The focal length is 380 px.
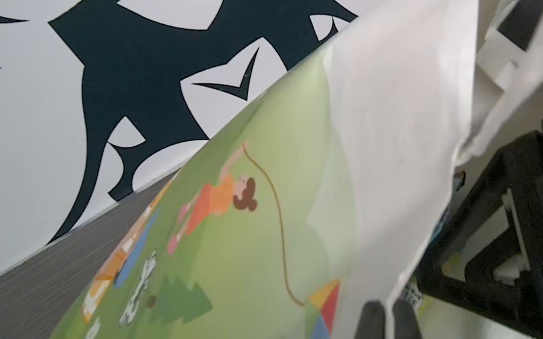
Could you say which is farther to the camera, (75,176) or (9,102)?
(75,176)

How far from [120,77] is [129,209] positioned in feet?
0.429

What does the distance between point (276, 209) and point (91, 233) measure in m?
0.385

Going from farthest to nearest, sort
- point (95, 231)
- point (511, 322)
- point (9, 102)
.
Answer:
point (95, 231)
point (9, 102)
point (511, 322)

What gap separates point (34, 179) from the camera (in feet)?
1.573

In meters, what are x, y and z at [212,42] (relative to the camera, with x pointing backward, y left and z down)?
(-0.452, 0.062, -0.137)

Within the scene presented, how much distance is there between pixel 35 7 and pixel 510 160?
414 millimetres

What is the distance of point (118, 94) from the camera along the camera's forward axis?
1.493 ft

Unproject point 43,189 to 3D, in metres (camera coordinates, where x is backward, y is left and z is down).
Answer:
(-0.488, 0.223, 0.013)

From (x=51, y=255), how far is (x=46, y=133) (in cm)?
11.5

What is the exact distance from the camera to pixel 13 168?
0.466 meters

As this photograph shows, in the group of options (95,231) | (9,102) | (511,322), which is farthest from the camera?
(95,231)

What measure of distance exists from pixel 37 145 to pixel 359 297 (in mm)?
437

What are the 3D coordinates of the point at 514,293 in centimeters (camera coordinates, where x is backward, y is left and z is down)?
(-12.7, -8.9, 4.4)

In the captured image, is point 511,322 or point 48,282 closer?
point 511,322

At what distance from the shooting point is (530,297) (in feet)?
0.401

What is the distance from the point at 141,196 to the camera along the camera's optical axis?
18.88 inches

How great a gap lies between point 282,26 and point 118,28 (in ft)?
0.553

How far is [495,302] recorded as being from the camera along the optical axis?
135 millimetres

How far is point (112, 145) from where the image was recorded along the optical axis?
19.03 inches

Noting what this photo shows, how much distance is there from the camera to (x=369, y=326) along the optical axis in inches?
3.35

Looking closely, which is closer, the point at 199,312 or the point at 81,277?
the point at 199,312

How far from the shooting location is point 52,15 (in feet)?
1.305
